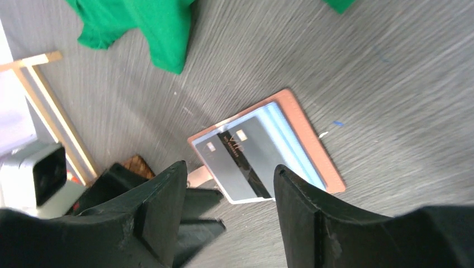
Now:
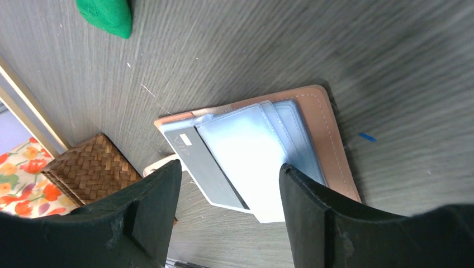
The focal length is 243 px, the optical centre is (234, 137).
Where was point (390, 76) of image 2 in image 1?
[343, 84]
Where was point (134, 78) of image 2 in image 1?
[178, 103]
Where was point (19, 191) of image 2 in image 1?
hidden
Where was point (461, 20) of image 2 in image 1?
[367, 54]
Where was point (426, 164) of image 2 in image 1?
[373, 135]
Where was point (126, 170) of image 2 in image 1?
hidden
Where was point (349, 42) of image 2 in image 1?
[319, 67]
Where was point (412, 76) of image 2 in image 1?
[353, 83]
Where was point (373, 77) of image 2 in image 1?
[334, 86]
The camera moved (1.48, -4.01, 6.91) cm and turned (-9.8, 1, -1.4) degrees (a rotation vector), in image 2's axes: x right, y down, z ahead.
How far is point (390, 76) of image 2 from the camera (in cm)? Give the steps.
In image 1: (343, 84)
Lens distortion: small
With the camera's turn undone = (343, 84) rotated by (9.8, -1, 1.4) degrees = (345, 42)
Parallax in x = 345 - 390 = -45 px
Pixels from centre = 345 - 234 = 111 px
Depth = (focal length * move right - pixels from centre * move ahead) / parallax = (243 * 1.48 - 111 * 6.91) / (-45) = (359.64 - 767.01) / (-45) = -407.37 / (-45) = 9.1 cm
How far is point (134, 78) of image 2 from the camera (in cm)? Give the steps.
In image 1: (178, 103)
Lens distortion: small
With the camera's turn undone = (178, 103) rotated by (9.8, -1, 1.4) degrees = (173, 57)
Parallax in x = 173 - 134 = 39 px
Pixels from centre = 173 - 234 = -61 px
Depth = (focal length * move right - pixels from centre * move ahead) / parallax = (243 * 1.48 - (-61) * 6.91) / 39 = (359.64 - (-421.51)) / 39 = 781.15 / 39 = 20.0 cm
